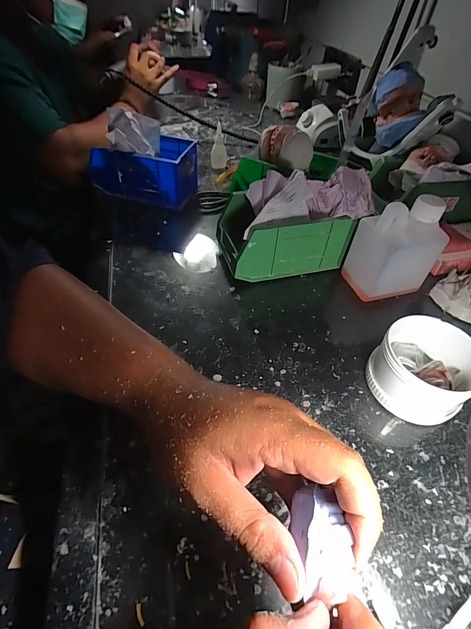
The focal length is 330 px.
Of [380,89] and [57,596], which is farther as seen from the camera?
[380,89]

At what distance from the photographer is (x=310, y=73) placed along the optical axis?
0.889 meters

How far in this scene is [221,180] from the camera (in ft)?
2.145

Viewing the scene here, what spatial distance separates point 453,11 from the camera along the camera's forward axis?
1.958ft

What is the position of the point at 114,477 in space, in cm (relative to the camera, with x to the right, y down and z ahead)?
(-10.3, 13.9, 27.9)

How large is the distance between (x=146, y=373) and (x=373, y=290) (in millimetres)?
316

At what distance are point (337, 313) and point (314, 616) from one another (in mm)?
319

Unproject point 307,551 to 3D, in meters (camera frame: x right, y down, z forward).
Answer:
(0.037, 0.120, 0.166)

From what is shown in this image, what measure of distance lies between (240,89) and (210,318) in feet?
3.323

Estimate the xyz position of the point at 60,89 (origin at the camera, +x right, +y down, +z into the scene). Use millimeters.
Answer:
(-444, -571, 831)

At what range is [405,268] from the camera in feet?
1.325

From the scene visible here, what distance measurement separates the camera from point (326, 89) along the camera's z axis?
0.947 meters

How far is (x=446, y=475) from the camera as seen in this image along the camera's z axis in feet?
0.968

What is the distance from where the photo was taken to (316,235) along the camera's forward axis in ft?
1.417

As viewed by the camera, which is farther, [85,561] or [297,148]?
[297,148]

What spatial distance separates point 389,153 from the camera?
573mm

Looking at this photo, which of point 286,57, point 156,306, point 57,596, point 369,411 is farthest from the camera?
point 286,57

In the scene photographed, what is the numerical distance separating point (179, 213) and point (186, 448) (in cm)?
45.9

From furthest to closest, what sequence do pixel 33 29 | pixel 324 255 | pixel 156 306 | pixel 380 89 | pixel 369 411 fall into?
pixel 33 29 → pixel 380 89 → pixel 324 255 → pixel 156 306 → pixel 369 411

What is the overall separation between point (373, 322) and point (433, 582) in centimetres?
25.7

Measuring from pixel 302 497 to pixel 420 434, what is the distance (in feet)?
0.632

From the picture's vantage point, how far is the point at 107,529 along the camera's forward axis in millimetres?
255

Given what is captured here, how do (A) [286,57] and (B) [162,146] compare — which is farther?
(A) [286,57]
